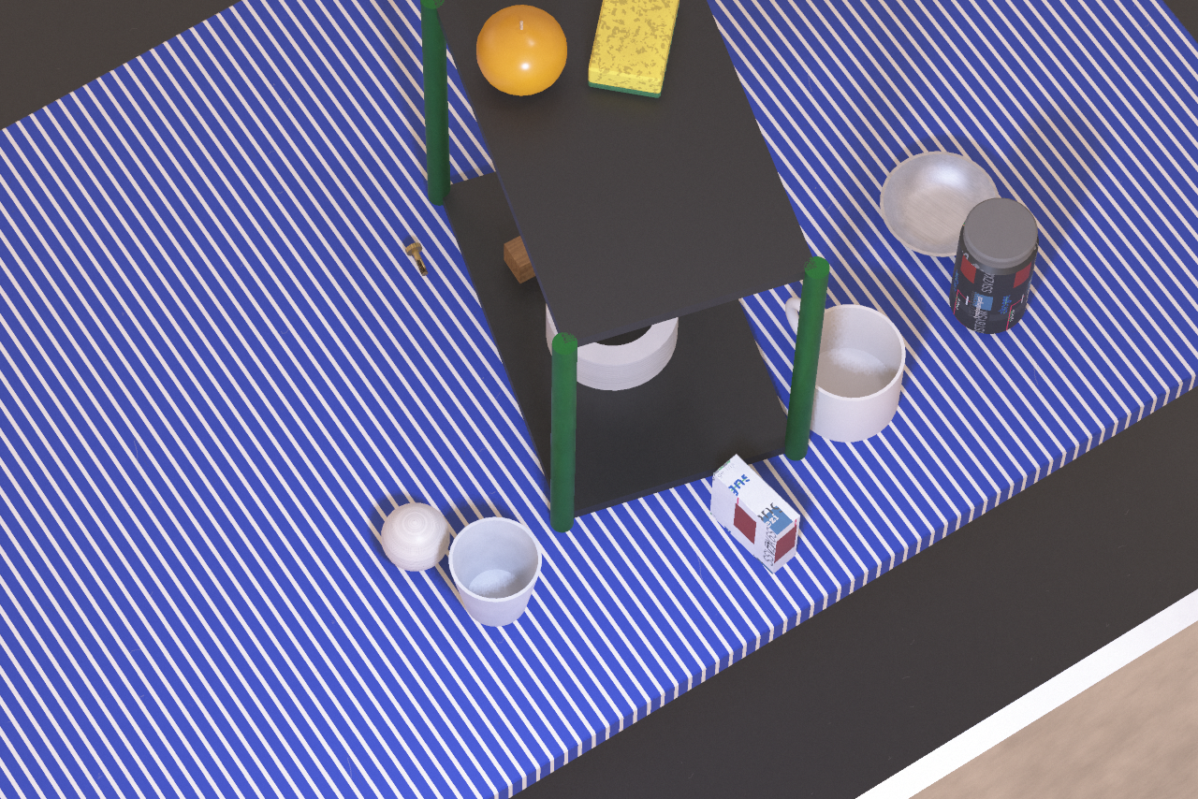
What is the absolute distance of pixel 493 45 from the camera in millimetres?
3678

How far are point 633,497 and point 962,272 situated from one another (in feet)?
1.09

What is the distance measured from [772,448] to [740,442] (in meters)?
0.03

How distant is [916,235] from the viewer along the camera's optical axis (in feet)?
13.26

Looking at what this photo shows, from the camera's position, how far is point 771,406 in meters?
3.96

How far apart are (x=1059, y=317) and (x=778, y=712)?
0.85m

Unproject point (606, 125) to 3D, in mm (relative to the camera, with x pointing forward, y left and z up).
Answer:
(3715, -6, 216)

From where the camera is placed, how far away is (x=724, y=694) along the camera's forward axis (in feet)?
15.57

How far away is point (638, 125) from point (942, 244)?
424mm

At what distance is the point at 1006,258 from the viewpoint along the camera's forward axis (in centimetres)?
388.7

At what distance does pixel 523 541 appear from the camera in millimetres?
3845

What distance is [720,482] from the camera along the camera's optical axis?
385.6cm

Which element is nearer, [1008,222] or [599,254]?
[599,254]

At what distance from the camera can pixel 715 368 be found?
397.2cm

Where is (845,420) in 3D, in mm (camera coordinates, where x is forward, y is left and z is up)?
(3921, -205, -18)

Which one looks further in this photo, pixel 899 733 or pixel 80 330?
pixel 899 733

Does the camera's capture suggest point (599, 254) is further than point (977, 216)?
No
